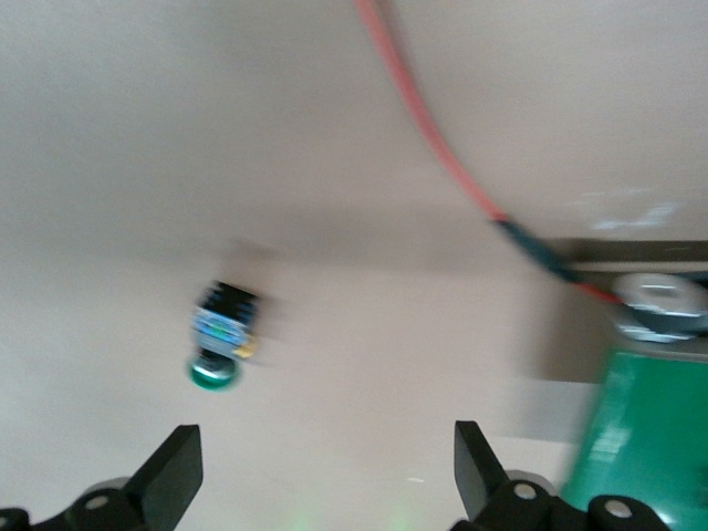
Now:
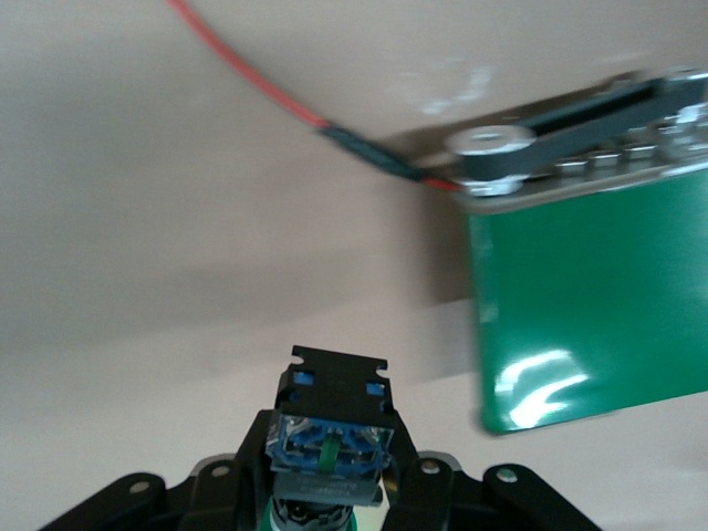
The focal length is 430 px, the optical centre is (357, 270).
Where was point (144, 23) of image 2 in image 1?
[376, 111]
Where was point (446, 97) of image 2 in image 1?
[621, 219]
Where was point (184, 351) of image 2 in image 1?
[310, 356]
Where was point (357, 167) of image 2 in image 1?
[516, 256]
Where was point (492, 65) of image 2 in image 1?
[678, 202]
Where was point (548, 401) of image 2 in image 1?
hidden
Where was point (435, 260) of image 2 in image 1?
[557, 344]
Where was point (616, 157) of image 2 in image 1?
out of view
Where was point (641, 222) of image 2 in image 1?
out of view
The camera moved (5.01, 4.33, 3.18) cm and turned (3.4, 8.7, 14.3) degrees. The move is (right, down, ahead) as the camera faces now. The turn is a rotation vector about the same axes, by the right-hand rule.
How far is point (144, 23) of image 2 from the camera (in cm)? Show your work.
Match in image 1: (376, 111)
Lens distortion: small
Corrected for the turn = (376, 111) rotated by (-3.4, -8.7, -14.3) degrees = (275, 146)
Disparity in x = 275 − 144 = 131 px
Pixels from centre = 275 − 357 = -82 px
Depth = (focal length × move right − pixels from centre × move ahead) ÷ disparity = (430 × 5.01 − (-82) × 3.18) ÷ 131 = (2154.3 − (-260.76)) ÷ 131 = 2415.06 ÷ 131 = 18.4 cm
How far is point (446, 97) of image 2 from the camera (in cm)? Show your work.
Match in image 1: (621, 219)
Lens distortion: small
Corrected for the turn = (621, 219) rotated by (-3.4, -8.7, -14.3) degrees = (521, 197)
Disparity in y = 197 − 97 = 100 px
Pixels from centre = 197 − 270 = -73 px
Depth = (focal length × move down − pixels from centre × move ahead) ÷ disparity = (430 × 4.33 − (-73) × 3.18) ÷ 100 = (1861.9 − (-232.14)) ÷ 100 = 2094.04 ÷ 100 = 20.9 cm
